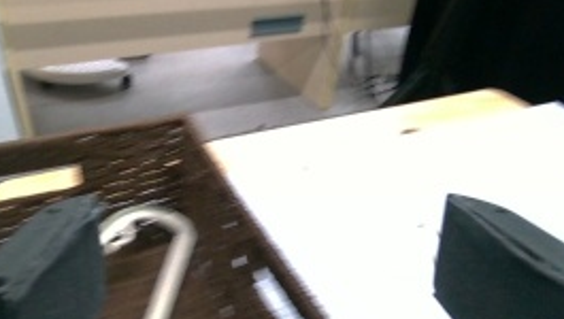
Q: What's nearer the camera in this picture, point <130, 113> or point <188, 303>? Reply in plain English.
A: Of point <130, 113> and point <188, 303>, the camera is closer to point <188, 303>.
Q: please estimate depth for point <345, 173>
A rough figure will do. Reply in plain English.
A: The depth of point <345, 173> is 54 centimeters.
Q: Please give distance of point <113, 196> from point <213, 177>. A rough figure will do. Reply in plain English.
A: A straight line from point <113, 196> to point <213, 177> would be 11 centimeters long.
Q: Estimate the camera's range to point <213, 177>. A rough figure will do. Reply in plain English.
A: Point <213, 177> has a depth from the camera of 32 centimeters.
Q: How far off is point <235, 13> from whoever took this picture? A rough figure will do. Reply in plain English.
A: The z-distance from the camera to point <235, 13> is 158 centimeters.
